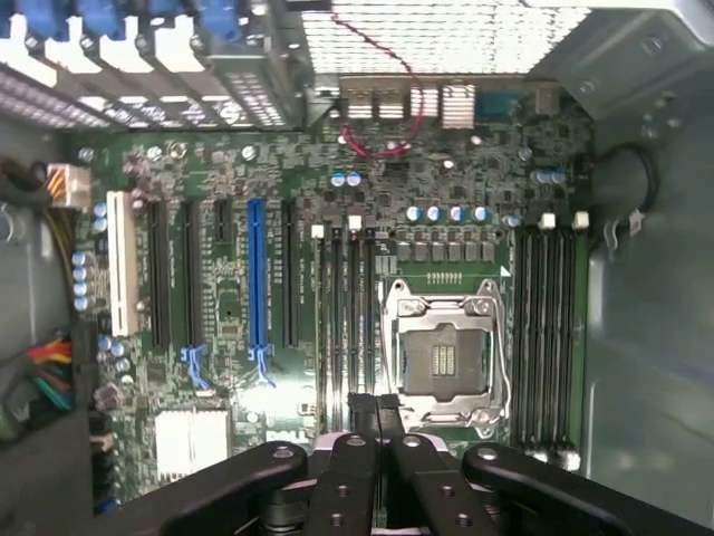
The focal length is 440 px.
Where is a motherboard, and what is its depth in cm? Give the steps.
Position in the image: (266, 276)
Edge pixels: (82, 318), (583, 283)
Size in pixels = √((583 − 82)² + (318 − 283)²) = 502 px
True size ≈ 31.9 cm
Distance = focal length × true size ÷ size in pixels = 440 × 31.9 ÷ 502 = 28.0 cm
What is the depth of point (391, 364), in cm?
28.0
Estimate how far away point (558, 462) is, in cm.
27.2
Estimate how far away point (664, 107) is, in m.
0.20
